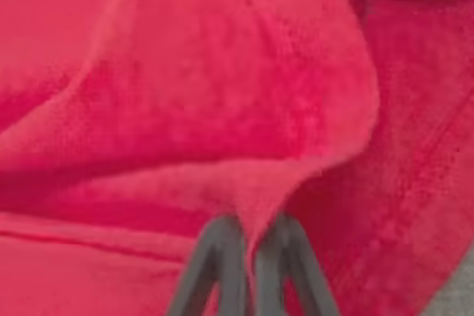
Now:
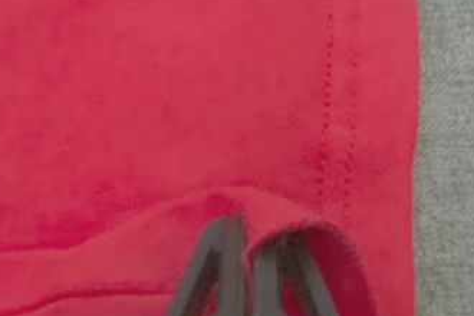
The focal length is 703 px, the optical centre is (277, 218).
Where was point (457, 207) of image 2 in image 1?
out of view
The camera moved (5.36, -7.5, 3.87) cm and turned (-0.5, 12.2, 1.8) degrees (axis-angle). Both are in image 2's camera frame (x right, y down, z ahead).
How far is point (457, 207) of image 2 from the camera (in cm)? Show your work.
Same point in image 1: out of view, so can't triangulate
Depth by eye ≈ 13.1 cm
